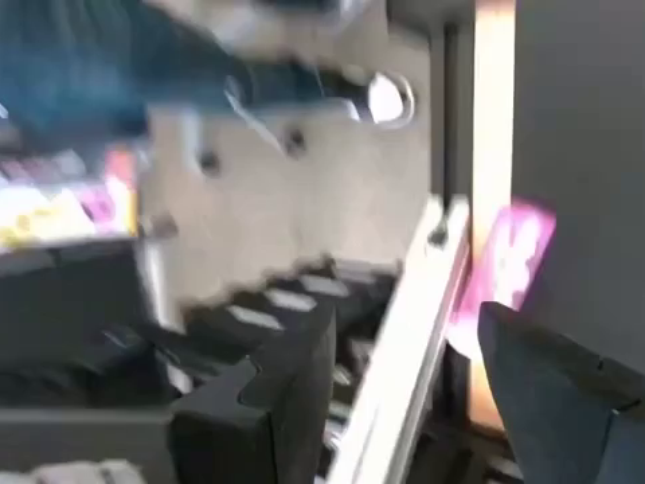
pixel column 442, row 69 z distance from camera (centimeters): 18
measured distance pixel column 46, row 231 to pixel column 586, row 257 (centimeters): 157
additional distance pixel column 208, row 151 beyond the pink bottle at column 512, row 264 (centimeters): 122
